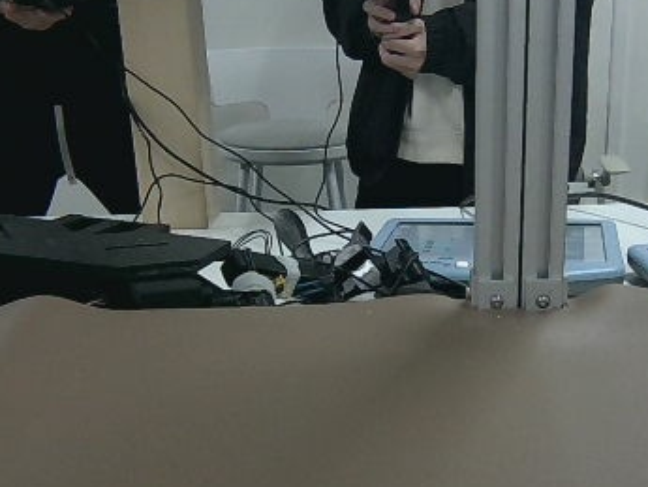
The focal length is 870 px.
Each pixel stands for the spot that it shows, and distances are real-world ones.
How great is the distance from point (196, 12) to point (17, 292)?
2.111ft

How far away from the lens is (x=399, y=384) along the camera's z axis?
0.52m

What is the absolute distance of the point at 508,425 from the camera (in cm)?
46.1

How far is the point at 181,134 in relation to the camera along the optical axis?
4.043ft

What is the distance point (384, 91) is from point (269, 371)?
100.6 cm

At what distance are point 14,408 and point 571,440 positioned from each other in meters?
0.31

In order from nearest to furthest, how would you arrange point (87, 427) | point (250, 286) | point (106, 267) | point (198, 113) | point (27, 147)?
point (87, 427) → point (106, 267) → point (250, 286) → point (198, 113) → point (27, 147)

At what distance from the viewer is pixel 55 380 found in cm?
55.1

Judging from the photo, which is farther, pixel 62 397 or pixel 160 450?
pixel 62 397

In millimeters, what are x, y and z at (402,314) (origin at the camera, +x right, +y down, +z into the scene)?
(56, 51, 622)

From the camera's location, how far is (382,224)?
1.25 meters

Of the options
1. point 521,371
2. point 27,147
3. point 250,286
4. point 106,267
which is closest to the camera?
point 521,371

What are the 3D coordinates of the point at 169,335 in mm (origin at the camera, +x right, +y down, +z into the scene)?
(-105, 63, 612)

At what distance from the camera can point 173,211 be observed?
4.094 feet

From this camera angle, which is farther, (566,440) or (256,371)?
(256,371)

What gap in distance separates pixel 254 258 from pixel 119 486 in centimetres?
40.5

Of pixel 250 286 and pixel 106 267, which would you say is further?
pixel 250 286

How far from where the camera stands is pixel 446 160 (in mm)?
1483

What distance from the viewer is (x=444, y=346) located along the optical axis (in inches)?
22.20

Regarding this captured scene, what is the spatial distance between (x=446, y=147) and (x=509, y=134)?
905 millimetres

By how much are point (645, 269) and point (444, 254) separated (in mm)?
226

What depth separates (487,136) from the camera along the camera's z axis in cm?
58.1

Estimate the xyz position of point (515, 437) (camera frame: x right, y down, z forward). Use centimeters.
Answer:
(10.0, 10.2, 45.0)
